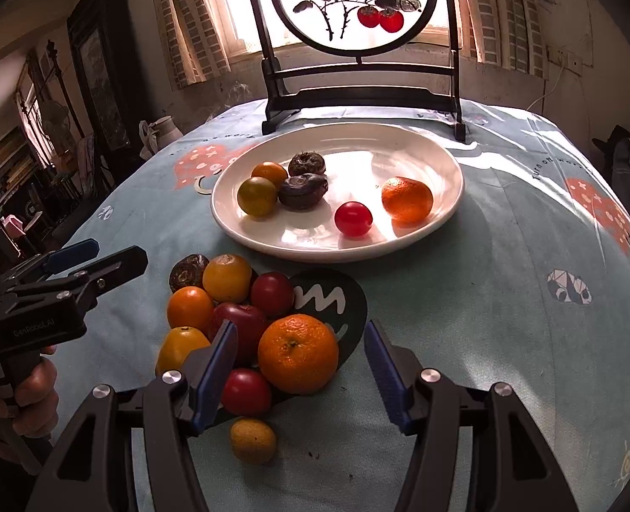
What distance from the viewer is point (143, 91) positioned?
1.087 m

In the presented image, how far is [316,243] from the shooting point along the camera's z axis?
8.41 inches

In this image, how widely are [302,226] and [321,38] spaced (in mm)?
389

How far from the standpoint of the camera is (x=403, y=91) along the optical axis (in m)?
0.380

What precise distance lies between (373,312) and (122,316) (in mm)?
226

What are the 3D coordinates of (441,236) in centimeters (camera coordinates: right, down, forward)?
(10.8, -1.7, 20.6)

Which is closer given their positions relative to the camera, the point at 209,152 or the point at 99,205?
the point at 209,152

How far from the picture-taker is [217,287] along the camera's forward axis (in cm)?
17.6

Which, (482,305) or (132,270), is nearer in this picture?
(132,270)

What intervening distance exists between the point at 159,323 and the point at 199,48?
1.221 meters

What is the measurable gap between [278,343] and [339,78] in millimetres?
1091

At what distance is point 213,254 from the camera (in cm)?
23.2

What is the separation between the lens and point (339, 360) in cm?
15.3

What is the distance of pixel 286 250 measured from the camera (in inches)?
6.75

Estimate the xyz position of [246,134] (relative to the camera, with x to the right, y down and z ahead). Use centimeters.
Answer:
(-12.7, -23.1, 44.8)

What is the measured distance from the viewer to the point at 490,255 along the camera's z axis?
0.587 feet

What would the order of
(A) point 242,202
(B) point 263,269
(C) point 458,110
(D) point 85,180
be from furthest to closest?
(D) point 85,180 → (C) point 458,110 → (A) point 242,202 → (B) point 263,269

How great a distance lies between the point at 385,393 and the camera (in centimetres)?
8.4

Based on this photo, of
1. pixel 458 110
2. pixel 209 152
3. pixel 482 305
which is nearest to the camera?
pixel 482 305

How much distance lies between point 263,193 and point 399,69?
1.129 feet

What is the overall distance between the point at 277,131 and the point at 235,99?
792mm

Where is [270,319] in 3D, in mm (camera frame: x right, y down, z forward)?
(-30, 43, 173)

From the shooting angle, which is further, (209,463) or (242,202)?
(242,202)
